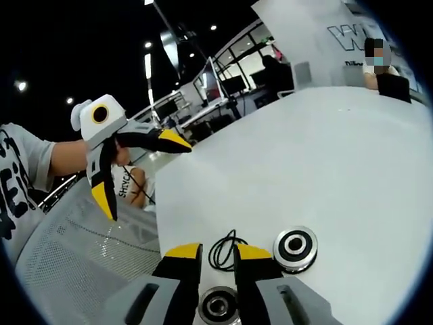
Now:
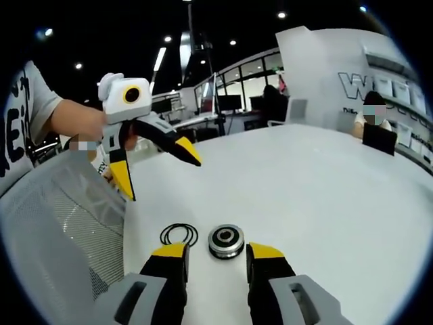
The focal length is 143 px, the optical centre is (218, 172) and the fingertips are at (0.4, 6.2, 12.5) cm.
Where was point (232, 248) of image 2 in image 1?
[305, 259]
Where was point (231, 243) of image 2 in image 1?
[302, 255]
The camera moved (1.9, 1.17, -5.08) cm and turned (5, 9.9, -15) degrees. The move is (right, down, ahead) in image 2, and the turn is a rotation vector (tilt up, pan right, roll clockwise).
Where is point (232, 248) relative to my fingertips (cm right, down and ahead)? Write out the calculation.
In image 1: (305, 259)
Lens distortion: too large to triangulate
Estimated depth: about 13.8 cm
Right of the camera: about 1.5 cm
Down from the camera: about 8.2 cm
Offset = (right, down, depth) - fingertips = (1.5, 8.2, 13.8) - (0.4, 6.2, 12.5) = (1.1, 2.0, 1.3) cm
Between the fingers? no
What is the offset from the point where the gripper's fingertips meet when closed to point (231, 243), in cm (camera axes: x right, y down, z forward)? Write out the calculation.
In image 1: (302, 255)
Lens distortion: too large to triangulate
Estimated depth: about 14.3 cm
Right of the camera: about 1.4 cm
Down from the camera: about 7.8 cm
Offset = (right, down, depth) - fingertips = (1.4, 7.8, 14.3) - (0.4, 6.2, 12.5) = (1.0, 1.6, 1.8) cm
Between the fingers? no
